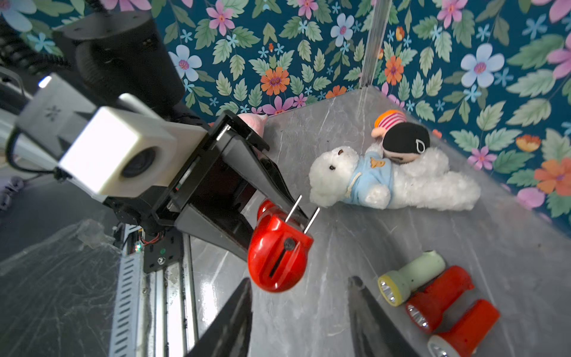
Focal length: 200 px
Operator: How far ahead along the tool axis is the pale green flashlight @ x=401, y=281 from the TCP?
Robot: 16.2 cm
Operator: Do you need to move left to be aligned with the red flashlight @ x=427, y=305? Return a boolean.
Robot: False
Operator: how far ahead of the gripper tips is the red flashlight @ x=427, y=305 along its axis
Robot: 13.2 cm
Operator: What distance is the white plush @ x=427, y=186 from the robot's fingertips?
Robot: 36.5 cm
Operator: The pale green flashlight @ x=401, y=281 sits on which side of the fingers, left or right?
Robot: Right
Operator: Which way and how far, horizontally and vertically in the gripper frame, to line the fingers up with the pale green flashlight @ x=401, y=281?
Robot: Right: 17.5 cm, down: 21.0 cm
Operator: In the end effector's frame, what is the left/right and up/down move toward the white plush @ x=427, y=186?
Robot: Right: 23.9 cm, down: 9.6 cm
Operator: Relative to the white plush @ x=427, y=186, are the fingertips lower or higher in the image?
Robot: Lower
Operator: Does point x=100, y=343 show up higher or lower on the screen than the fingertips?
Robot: Lower
